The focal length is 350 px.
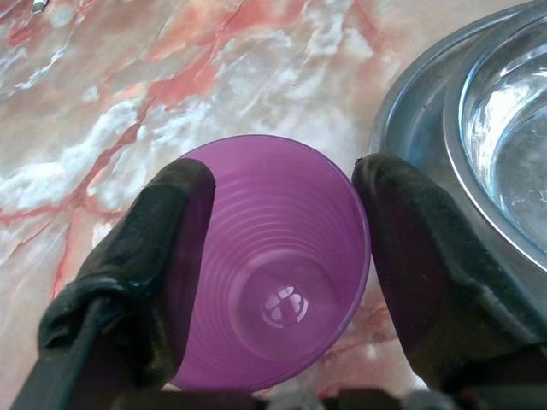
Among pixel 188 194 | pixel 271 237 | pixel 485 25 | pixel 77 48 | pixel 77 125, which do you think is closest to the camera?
pixel 188 194

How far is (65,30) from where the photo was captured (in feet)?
1.322

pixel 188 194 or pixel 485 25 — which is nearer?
pixel 188 194

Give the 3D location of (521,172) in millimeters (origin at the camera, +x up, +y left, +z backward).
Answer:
(15, -121, -166)

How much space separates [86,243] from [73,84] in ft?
0.628

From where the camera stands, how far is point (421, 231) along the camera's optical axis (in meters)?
0.065

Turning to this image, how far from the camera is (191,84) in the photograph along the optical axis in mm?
283

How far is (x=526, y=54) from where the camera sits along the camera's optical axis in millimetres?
153

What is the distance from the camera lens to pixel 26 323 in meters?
0.207

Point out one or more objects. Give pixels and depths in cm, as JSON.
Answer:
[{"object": "steel plate", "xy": [410, 102], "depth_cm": 18.3}]

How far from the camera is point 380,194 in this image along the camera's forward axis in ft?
0.270

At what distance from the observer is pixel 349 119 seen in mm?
219

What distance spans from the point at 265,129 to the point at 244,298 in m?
0.121

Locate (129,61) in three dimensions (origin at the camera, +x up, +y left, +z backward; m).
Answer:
(0.135, 0.136, -0.329)

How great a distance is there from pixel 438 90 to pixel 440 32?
0.285 ft

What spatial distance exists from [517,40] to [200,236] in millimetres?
164

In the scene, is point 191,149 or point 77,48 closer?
point 191,149

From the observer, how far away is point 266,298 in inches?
6.22
